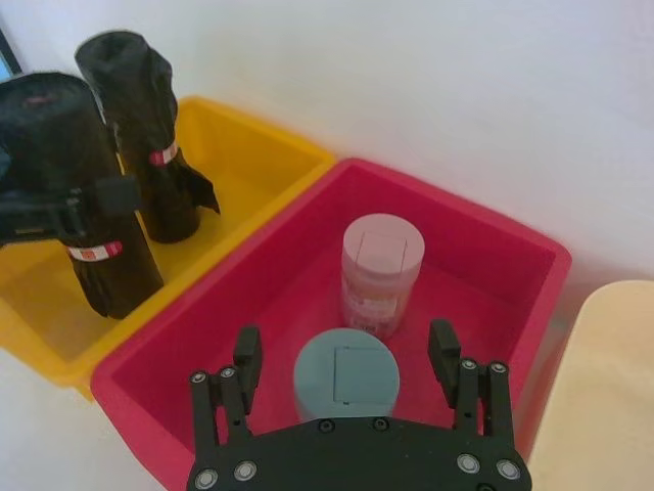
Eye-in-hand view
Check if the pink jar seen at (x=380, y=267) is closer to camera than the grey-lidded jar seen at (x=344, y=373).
Nope
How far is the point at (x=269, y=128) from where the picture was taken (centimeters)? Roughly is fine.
Approximately 36 cm.
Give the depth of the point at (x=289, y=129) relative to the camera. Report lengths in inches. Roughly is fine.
15 in, roughly.
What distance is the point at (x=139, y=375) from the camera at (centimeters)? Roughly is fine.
It's roughly 22 cm from the lens.
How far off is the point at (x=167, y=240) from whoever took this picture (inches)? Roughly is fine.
13 in from the camera.
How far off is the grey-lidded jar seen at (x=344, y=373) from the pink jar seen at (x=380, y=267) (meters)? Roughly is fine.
About 0.07 m apart.
